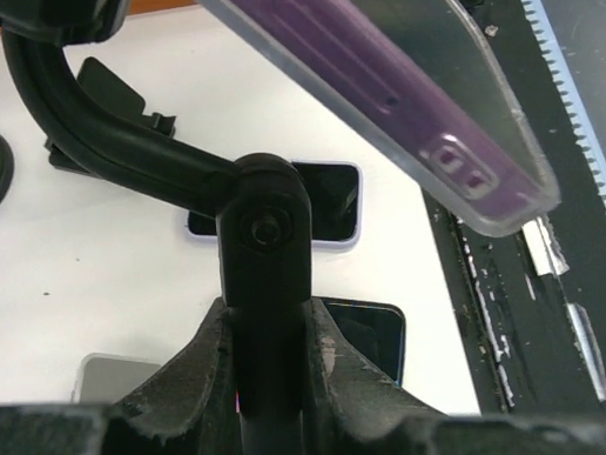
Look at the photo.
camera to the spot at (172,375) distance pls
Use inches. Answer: ~3.4 in.
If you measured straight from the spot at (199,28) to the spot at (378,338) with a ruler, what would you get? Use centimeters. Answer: ~35.4 cm.
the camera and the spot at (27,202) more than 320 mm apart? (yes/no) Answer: Yes.
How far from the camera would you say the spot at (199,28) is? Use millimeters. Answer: ~518 mm.
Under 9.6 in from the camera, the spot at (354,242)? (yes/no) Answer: No.
